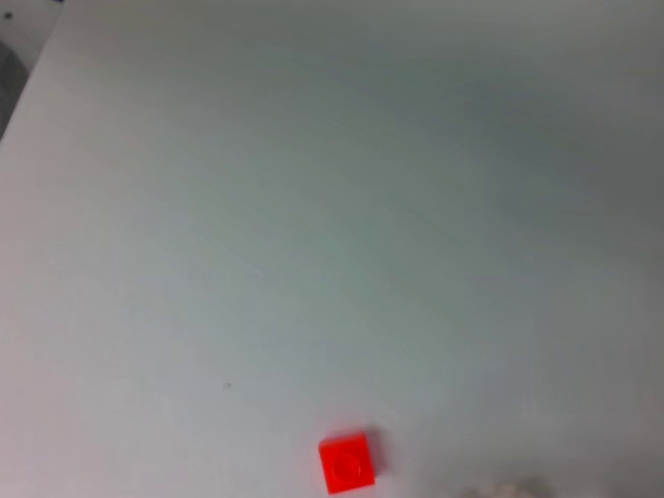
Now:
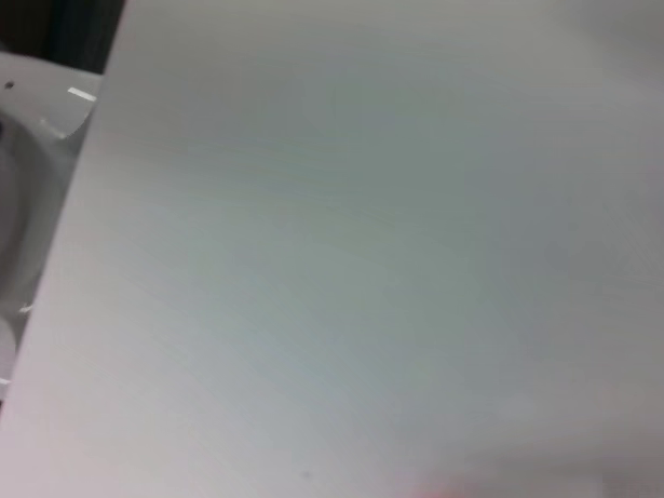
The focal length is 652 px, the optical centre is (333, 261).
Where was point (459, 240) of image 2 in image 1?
[406, 178]
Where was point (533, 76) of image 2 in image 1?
[497, 25]
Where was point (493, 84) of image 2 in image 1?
[457, 29]
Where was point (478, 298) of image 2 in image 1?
[417, 236]
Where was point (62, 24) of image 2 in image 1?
out of view
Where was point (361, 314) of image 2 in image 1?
[302, 240]
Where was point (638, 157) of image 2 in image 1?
[588, 115]
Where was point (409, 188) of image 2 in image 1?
[363, 122]
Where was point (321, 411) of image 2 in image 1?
[252, 328]
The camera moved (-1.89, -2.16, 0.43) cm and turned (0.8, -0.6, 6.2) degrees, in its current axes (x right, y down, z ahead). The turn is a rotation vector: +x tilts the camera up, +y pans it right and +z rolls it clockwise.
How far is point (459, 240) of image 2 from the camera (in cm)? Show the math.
Match in image 1: (406, 178)
Lens distortion: small
Corrected for the turn = (406, 178) rotated by (-0.8, 0.6, -6.2) degrees = (404, 179)
Disparity in y = 179 - 240 = -61 px
Pixels from centre = 179 - 261 = -82 px
Depth = (focal length * move down - pixels from centre * move ahead) / disparity = (652 * (-2.16) - (-82) * 0.43) / (-61) = (-1408.32 - (-35.26)) / (-61) = -1373.06 / (-61) = 22.5 cm
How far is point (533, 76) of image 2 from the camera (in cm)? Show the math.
Match in image 1: (497, 25)
Lens distortion: small
Corrected for the turn = (497, 25) rotated by (-0.8, 0.6, -6.2) degrees = (477, 18)
Disparity in y = 18 - 76 = -58 px
Pixels from centre = 18 - 261 = -243 px
Depth = (focal length * move down - pixels from centre * move ahead) / disparity = (652 * (-2.16) - (-243) * 0.43) / (-58) = (-1408.32 - (-104.49)) / (-58) = -1303.83 / (-58) = 22.5 cm
